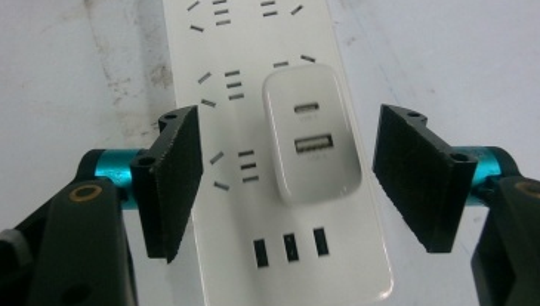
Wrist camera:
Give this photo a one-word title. Charger
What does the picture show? A white USB charger sits on a white power strip between the black jaws of a gripper.
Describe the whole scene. A white power strip with several sockets and three built-in USB ports lies on a pale, scuffed surface. A white charger with two ports of its own is on the strip. Black gripper jaws with shiny teal parts reach in from the left and right.
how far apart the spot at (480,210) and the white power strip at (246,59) 15.0 cm.
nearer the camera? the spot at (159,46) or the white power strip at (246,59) The white power strip at (246,59).
